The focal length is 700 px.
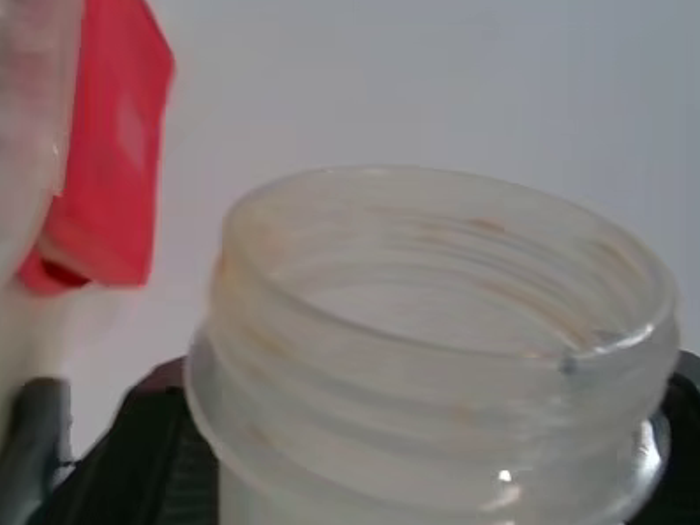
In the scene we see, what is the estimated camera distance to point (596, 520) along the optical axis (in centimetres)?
7.2

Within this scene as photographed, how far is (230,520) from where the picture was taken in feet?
0.242

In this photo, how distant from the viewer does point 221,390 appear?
0.070 metres

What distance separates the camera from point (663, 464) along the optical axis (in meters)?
0.075

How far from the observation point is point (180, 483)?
0.064m

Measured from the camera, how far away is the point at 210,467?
7.0 centimetres

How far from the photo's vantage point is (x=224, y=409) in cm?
7.0

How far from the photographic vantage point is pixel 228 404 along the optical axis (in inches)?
2.75
